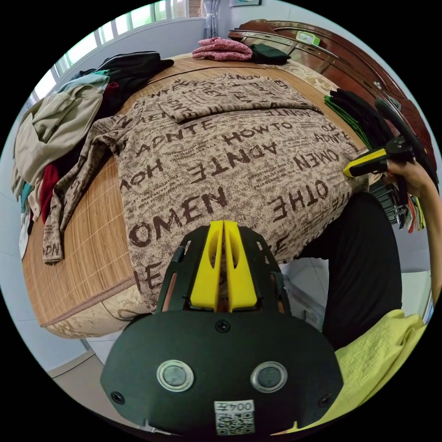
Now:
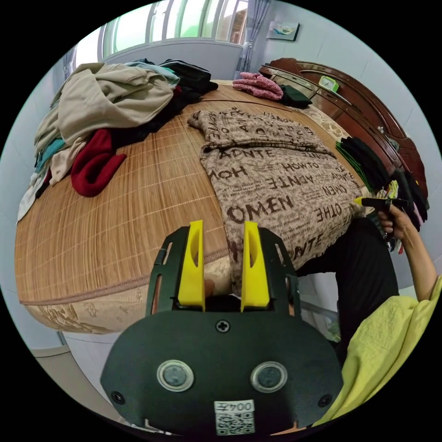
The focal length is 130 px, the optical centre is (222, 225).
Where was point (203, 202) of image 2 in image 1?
[115, 223]
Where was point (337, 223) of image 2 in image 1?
[320, 212]
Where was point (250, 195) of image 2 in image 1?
[160, 201]
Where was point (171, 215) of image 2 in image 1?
[95, 242]
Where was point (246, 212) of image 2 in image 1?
[152, 228]
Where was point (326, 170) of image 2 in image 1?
[305, 130]
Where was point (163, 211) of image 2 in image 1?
[90, 239]
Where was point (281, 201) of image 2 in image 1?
[206, 200]
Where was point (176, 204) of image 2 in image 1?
[97, 229]
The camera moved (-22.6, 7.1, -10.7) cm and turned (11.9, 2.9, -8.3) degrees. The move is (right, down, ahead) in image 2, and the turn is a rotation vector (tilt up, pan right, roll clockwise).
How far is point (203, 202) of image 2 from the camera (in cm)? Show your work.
Match in image 1: (115, 223)
Lens distortion: too large to triangulate
Depth by eye: about 35.4 cm
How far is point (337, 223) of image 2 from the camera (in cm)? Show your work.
Match in image 1: (320, 212)
Lens distortion: too large to triangulate
Depth by eye: about 41.0 cm
